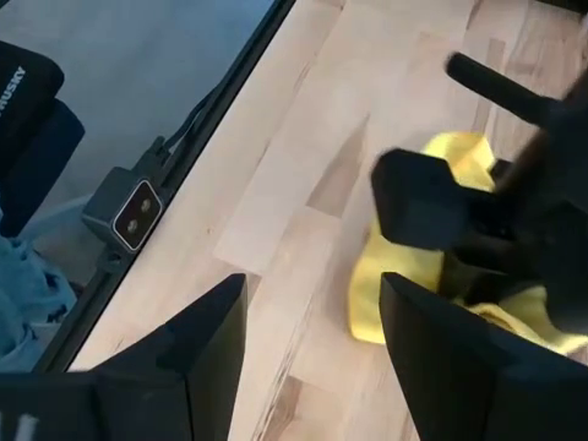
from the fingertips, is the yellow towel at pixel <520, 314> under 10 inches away yep
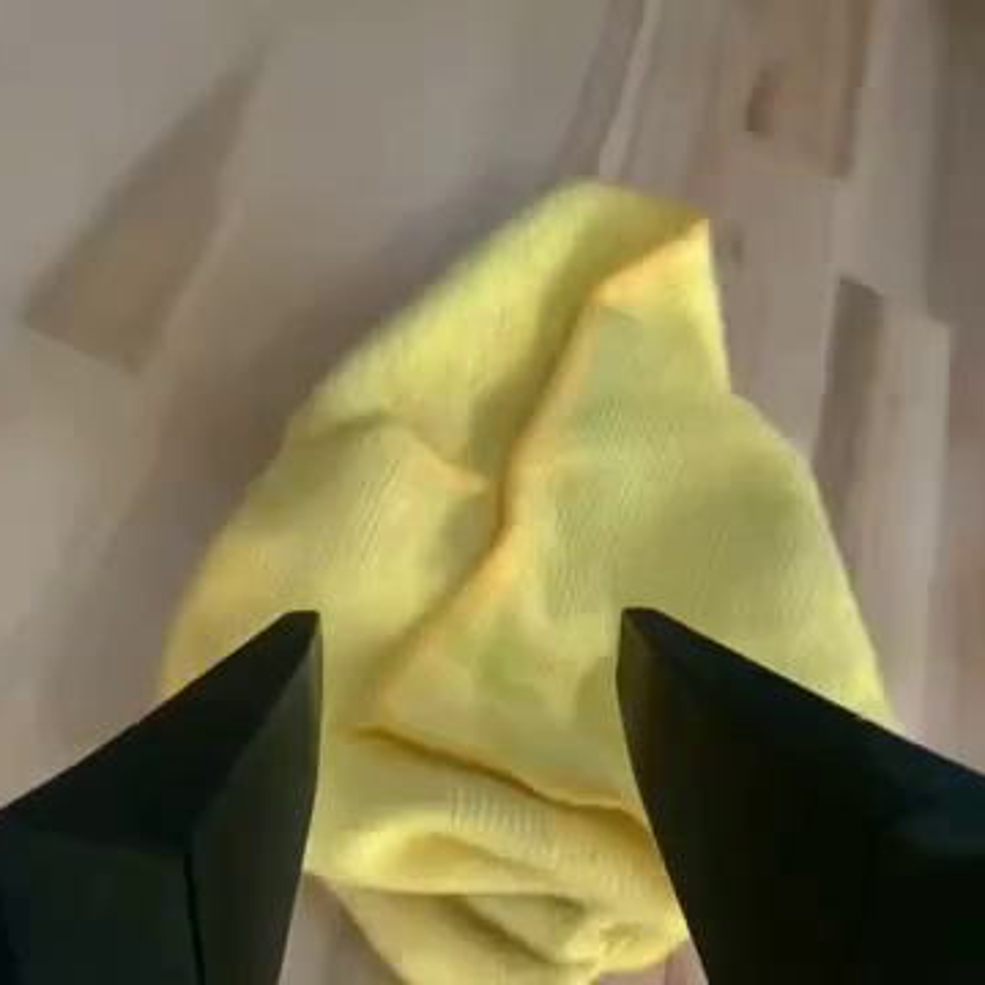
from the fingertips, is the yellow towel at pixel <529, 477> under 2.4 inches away nope
